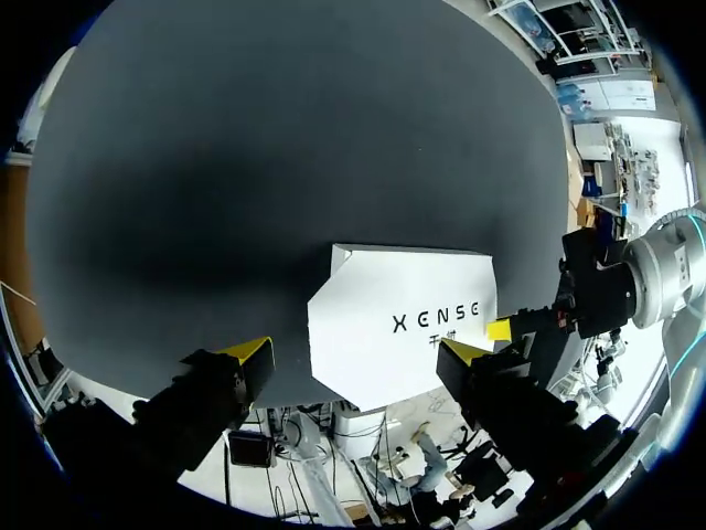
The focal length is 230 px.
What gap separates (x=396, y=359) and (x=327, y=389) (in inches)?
4.67

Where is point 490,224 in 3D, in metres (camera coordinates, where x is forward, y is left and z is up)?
(0.306, -0.203, 0.052)

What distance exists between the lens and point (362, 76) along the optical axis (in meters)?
0.202

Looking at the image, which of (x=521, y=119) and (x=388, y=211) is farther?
(x=521, y=119)

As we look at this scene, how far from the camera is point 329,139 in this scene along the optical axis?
0.207m

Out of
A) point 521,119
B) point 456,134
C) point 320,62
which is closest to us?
point 320,62

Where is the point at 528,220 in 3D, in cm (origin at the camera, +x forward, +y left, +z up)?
(34.9, -33.1, 7.4)

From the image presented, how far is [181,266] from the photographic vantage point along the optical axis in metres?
0.178

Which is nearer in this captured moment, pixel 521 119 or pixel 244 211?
pixel 244 211

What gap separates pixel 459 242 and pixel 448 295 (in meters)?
0.091

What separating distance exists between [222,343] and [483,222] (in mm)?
369

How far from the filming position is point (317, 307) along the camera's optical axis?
6.91 inches

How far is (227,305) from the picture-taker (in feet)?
0.663

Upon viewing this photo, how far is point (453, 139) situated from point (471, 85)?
12.5 cm

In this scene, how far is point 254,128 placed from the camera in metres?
0.179

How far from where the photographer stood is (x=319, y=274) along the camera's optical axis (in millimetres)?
230

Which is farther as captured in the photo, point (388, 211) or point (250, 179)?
point (388, 211)

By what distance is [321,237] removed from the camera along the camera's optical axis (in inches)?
8.81

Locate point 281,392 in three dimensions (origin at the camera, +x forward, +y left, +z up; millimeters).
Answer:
(240, 89, -162)

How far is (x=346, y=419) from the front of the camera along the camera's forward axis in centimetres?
86.2

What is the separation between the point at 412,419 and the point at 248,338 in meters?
1.906

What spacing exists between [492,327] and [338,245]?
22.3 centimetres

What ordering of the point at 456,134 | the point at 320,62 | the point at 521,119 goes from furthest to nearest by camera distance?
the point at 521,119 → the point at 456,134 → the point at 320,62
